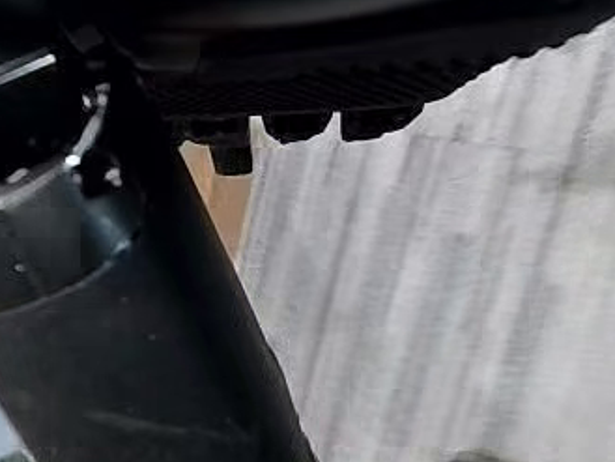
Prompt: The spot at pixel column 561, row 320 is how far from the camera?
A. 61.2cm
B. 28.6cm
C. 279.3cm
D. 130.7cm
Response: A

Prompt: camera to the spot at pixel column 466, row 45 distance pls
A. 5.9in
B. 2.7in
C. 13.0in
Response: B

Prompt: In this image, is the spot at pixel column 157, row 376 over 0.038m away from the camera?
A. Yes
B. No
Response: A

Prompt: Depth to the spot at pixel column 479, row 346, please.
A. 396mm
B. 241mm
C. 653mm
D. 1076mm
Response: C

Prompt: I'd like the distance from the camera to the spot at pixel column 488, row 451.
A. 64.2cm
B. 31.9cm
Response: A

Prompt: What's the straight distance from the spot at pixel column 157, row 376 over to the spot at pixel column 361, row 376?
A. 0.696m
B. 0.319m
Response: A

